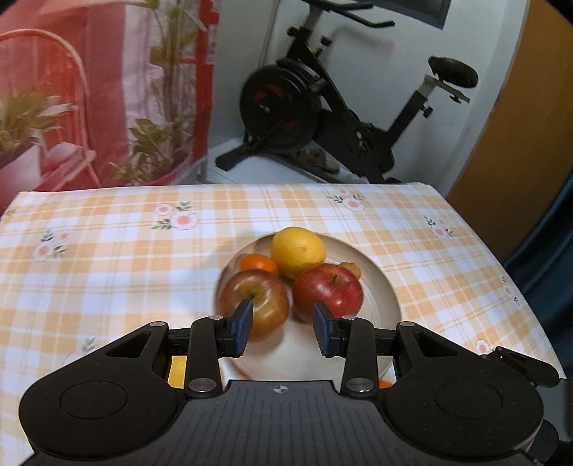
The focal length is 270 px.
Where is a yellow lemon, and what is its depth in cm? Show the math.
Location: (298, 251)
Opposite edges: (275, 261), (318, 236)
Span in the image = √((318 - 275)² + (261 - 236)²) = 50 px
Actual span ≈ 5.2 cm
Distance from the camera = focal length × actual span / span in the image = 270 × 5.2 / 50 = 28.1 cm
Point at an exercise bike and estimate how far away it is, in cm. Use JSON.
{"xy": [322, 111], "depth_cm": 113.6}
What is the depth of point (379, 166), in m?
1.133
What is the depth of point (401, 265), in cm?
35.3
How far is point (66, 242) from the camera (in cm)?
27.8
